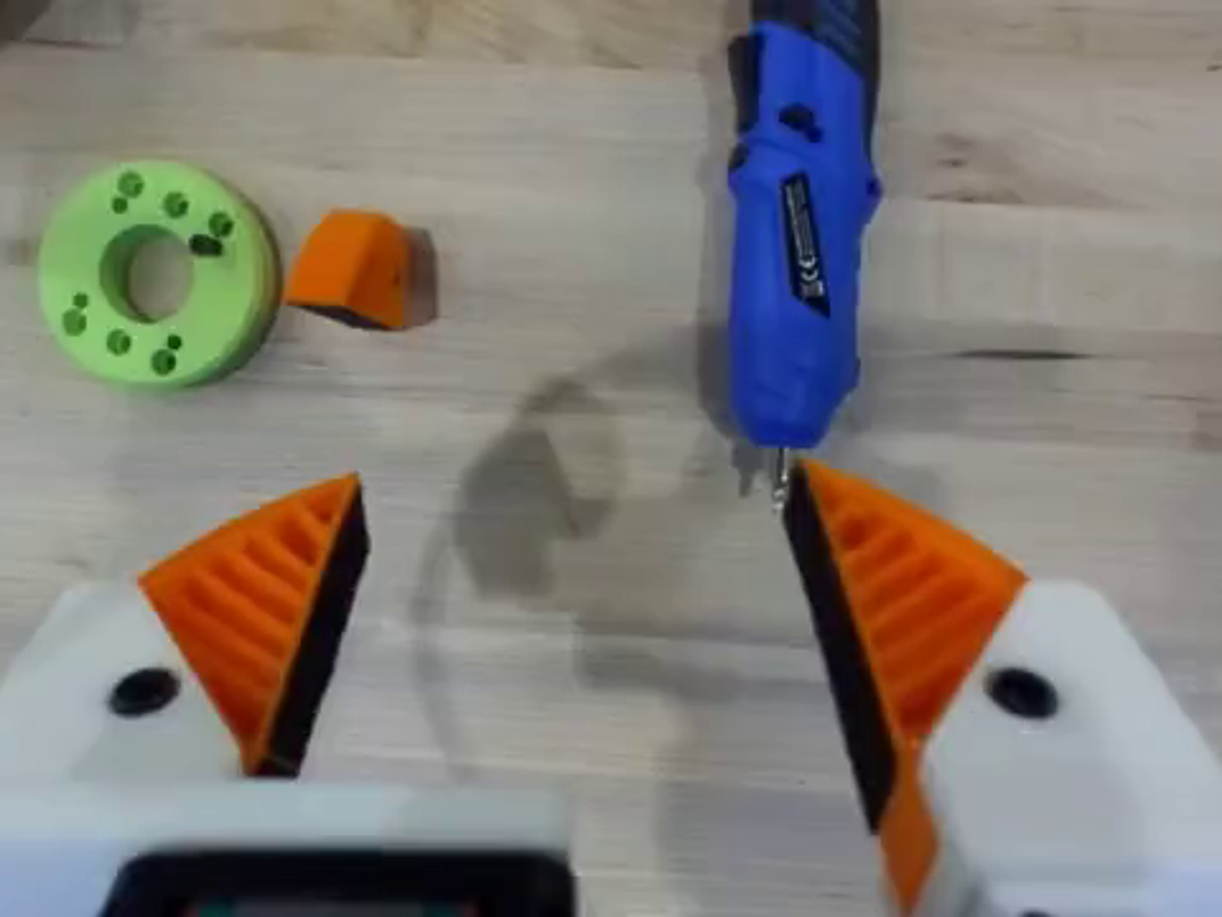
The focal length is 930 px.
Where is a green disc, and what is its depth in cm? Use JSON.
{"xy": [146, 202], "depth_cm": 35.7}
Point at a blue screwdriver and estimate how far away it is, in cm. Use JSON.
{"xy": [808, 192], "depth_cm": 32.5}
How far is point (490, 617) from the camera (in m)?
0.38
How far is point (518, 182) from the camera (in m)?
0.37
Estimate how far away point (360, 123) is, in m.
0.37
